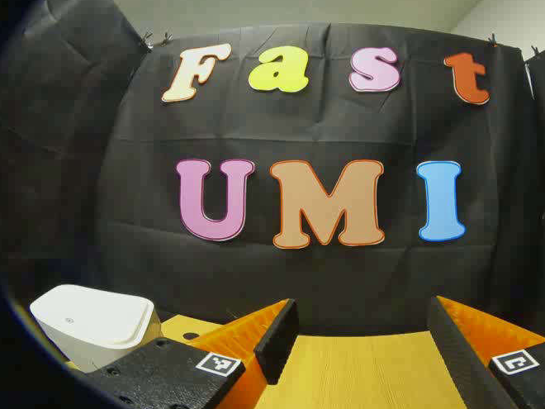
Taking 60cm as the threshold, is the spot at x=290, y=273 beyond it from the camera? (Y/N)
Y
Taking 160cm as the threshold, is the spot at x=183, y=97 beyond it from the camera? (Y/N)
N
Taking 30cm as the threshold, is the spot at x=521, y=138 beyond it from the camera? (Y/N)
Y
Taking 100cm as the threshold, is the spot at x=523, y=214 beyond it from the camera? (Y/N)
N
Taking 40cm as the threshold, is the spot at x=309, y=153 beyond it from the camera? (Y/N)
Y
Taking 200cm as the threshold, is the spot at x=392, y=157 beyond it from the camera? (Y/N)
N
